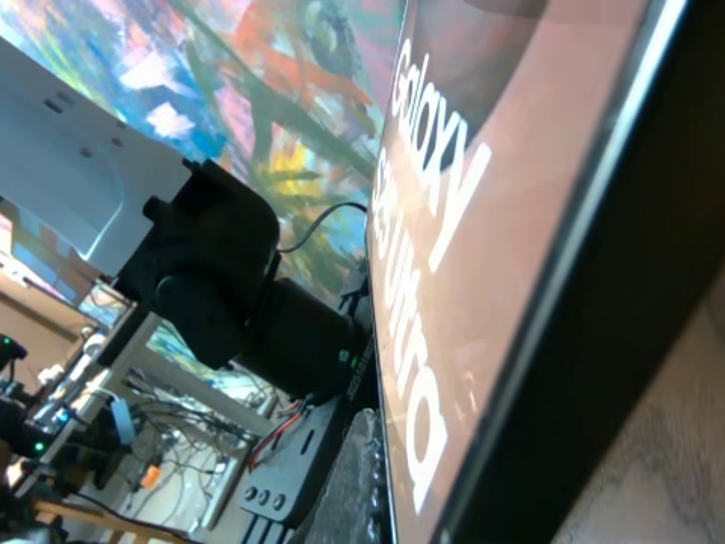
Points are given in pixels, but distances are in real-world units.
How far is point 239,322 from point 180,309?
0.034m

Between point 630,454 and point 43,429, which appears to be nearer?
point 630,454

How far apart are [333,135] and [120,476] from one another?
347.3 centimetres

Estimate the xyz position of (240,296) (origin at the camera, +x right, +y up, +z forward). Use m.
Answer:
(-0.067, -0.014, 0.274)

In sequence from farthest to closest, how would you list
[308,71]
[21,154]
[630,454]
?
[308,71]
[21,154]
[630,454]

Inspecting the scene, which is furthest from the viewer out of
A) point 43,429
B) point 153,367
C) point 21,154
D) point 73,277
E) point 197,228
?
point 73,277

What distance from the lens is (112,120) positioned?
0.257m

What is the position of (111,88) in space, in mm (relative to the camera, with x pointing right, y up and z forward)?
(-606, 443, 1203)

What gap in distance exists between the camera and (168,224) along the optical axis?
0.252 metres

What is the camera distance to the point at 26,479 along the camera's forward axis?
3.745 feet

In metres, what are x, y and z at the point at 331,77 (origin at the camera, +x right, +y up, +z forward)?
(-0.056, 0.357, 0.901)

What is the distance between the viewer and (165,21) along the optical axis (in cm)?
96.3

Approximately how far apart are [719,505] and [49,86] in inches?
12.59

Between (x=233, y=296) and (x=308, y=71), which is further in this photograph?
(x=308, y=71)

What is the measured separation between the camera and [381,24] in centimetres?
77.6

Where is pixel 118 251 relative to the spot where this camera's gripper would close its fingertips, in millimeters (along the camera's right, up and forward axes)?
(-122, 44, 147)

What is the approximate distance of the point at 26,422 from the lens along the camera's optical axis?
1176 mm

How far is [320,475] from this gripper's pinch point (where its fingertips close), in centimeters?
20.1

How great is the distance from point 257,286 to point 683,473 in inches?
8.49

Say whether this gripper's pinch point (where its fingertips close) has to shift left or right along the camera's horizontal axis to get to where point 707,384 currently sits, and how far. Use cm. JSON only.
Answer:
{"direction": "right", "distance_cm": 11.6}

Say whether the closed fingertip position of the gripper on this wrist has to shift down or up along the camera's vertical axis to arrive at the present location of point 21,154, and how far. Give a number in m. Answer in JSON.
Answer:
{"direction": "up", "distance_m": 0.087}

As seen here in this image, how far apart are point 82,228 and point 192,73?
3.047 feet

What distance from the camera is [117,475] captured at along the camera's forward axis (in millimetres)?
3543

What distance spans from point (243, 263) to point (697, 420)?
21.9cm

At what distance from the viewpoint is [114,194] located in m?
0.241

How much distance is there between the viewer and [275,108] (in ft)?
3.360

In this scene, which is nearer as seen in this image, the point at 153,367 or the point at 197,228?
the point at 197,228
